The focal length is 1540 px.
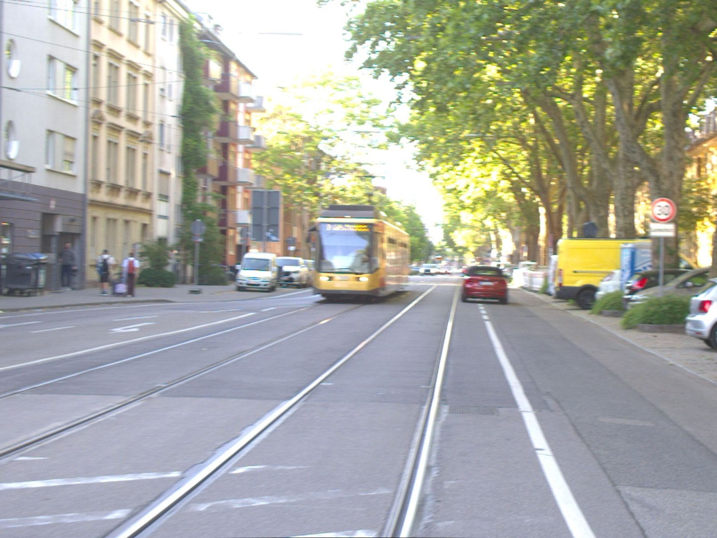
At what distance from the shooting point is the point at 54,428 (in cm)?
1356

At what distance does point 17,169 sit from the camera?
51525 millimetres

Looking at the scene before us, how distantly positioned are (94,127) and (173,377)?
43.5 m

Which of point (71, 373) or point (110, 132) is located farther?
point (110, 132)

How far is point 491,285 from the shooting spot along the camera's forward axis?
57.7 m

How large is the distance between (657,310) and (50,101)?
26.9 meters

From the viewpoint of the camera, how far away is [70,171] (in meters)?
58.1

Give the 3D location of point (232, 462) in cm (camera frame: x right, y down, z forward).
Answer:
(-95, 145, 1156)

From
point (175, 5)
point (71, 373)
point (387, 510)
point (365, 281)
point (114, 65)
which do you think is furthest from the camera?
point (175, 5)

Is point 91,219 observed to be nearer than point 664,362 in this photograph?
No

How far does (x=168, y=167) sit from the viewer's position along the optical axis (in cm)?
7644

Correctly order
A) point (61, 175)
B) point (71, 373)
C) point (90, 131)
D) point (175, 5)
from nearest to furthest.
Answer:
1. point (71, 373)
2. point (61, 175)
3. point (90, 131)
4. point (175, 5)

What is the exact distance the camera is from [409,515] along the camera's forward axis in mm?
9493

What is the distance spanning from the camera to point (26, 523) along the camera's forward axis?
28.7 feet

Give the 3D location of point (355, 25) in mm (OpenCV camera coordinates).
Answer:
(-133, -9295, 59113)

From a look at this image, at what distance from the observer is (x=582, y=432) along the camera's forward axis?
14670 mm

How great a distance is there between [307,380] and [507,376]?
306cm

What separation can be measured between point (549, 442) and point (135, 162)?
57382 mm

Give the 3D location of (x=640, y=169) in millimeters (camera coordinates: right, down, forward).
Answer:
(10551, -3711, 57571)

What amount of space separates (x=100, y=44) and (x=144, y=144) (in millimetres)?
9742

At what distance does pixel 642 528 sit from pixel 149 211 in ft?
212

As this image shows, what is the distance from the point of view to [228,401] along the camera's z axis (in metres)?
16.4

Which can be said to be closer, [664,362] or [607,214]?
[664,362]
